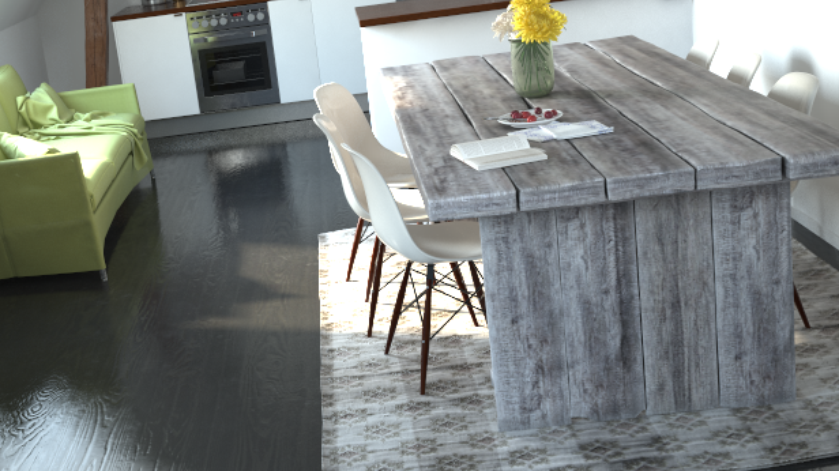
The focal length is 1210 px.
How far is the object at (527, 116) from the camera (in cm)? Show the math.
Edges: (500, 120), (561, 112)
True size ≈ 19.9 cm
Apparent size = √((561 - 500)² + (120 - 112)²) = 62 px
Distance from the camera = focal length · true size / apparent size = 1210 · 19.9 / 62 = 388.4 cm
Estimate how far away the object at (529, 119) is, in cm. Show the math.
Edges: (498, 122), (562, 112)
True size ≈ 20.9 cm
Apparent size = √((562 - 498)² + (122 - 112)²) = 65 px
Distance from the camera = focal length · true size / apparent size = 1210 · 20.9 / 65 = 389.1 cm
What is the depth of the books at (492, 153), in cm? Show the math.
Edges: (449, 152), (547, 157)
True size ≈ 28.0 cm
Apparent size = √((547 - 449)² + (157 - 152)²) = 98 px
Distance from the camera = focal length · true size / apparent size = 1210 · 28.0 / 98 = 345.7 cm
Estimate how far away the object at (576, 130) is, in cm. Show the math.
Edges: (528, 133), (613, 127)
True size ≈ 25.6 cm
Apparent size = √((613 - 528)² + (133 - 127)²) = 85 px
Distance from the camera = focal length · true size / apparent size = 1210 · 25.6 / 85 = 364.4 cm
